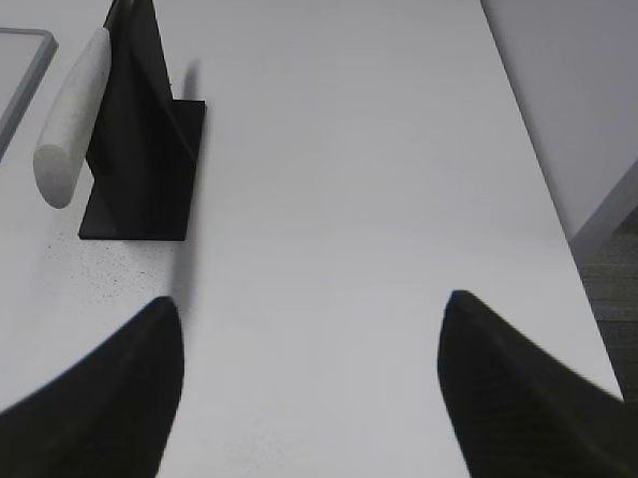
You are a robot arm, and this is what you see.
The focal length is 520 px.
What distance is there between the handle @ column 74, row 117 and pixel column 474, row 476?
roughly 25.0 cm
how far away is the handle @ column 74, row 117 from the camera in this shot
Approximately 26.8 cm.
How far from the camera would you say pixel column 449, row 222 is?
Pixel column 449, row 222 sits about 42.6 cm away.
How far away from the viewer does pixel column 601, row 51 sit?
It's 39.6 cm away.
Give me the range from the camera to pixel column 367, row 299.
It's about 38.2 cm away.
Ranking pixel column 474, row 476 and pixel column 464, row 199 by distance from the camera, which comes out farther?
The more distant is pixel column 464, row 199.
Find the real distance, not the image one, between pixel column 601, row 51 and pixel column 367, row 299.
I get 25.7 cm.
